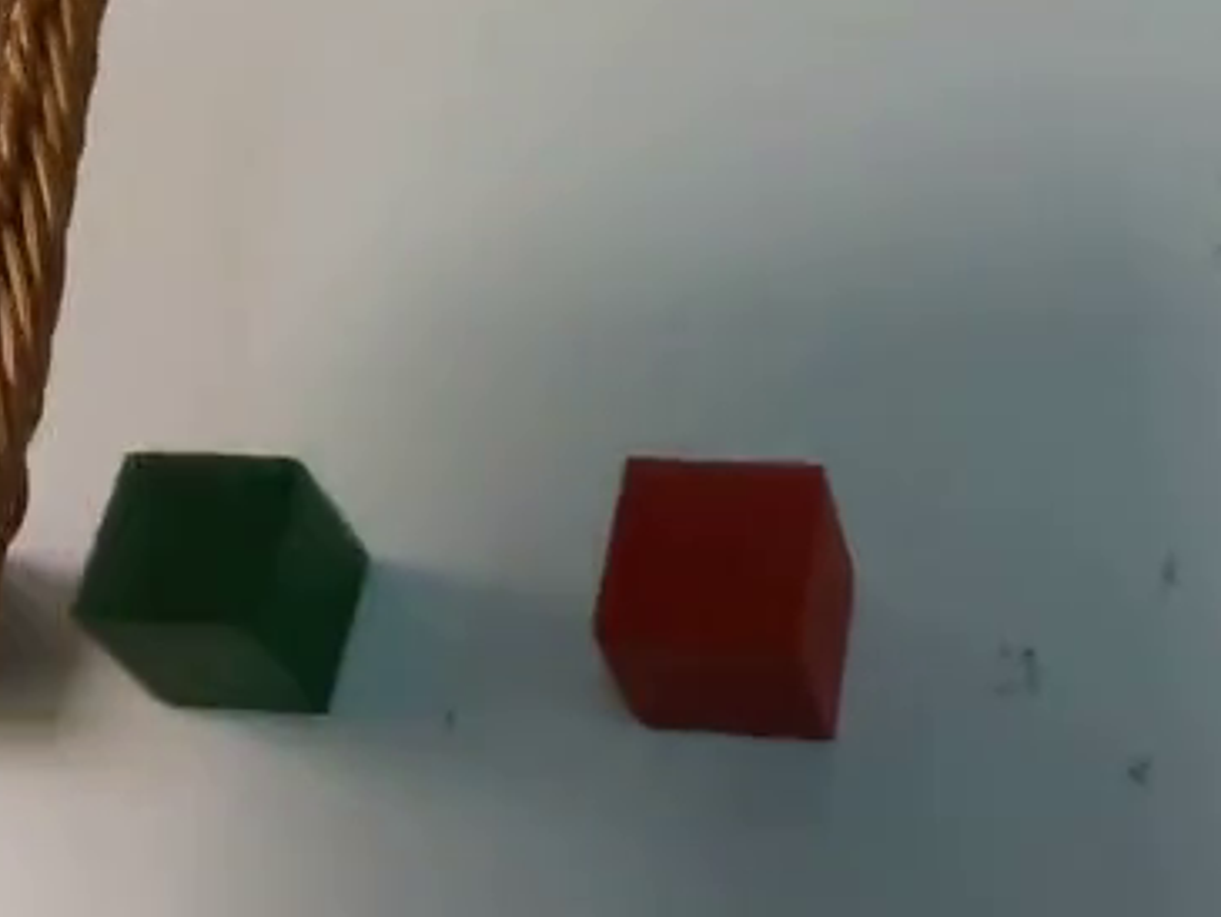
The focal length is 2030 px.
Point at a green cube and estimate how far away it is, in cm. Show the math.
Pixel: (225, 573)
Edge pixels: (95, 543), (353, 616)
Size in the image = √((353 - 95)² + (616 - 543)²) = 268 px
Physical size ≈ 6.8 cm
Distance from the camera = focal length · physical size / size in the image = 2030 · 6.8 / 268 = 51.5 cm
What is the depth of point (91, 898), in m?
0.516
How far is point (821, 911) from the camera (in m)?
0.470
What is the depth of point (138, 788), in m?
0.529
